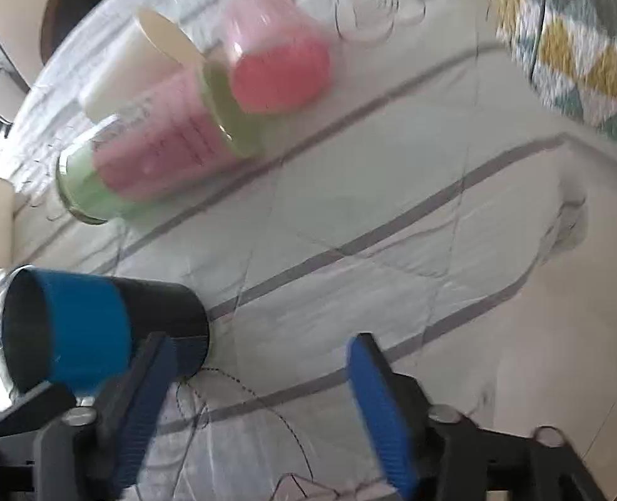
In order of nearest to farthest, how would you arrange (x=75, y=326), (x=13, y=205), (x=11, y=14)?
1. (x=75, y=326)
2. (x=13, y=205)
3. (x=11, y=14)

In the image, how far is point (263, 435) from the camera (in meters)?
0.202

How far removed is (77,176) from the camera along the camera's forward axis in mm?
214

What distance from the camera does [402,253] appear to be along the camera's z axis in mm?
198

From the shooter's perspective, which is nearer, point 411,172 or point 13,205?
point 411,172

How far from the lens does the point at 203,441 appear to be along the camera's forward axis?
8.35 inches

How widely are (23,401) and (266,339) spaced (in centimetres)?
13.7

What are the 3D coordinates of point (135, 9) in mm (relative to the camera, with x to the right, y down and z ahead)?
(-179, -263, 328)

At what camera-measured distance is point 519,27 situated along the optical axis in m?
0.535

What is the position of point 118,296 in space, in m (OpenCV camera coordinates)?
(-0.088, 0.022, 0.165)

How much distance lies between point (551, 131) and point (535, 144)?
25 millimetres

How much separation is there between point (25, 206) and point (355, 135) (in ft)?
1.121

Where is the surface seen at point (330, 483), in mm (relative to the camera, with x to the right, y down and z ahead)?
(16, 129, 186)

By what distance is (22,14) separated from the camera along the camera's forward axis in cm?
103.7

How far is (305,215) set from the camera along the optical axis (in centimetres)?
21.9

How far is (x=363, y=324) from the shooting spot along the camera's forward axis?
19.7 cm

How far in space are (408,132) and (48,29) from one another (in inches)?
69.85

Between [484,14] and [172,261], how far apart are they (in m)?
0.279

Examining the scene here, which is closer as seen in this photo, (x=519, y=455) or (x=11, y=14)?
(x=519, y=455)

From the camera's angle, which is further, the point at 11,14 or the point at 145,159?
the point at 11,14

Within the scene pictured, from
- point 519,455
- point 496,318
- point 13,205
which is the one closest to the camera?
point 519,455

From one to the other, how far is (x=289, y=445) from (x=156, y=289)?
11.4 cm

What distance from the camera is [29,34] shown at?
1.108 meters
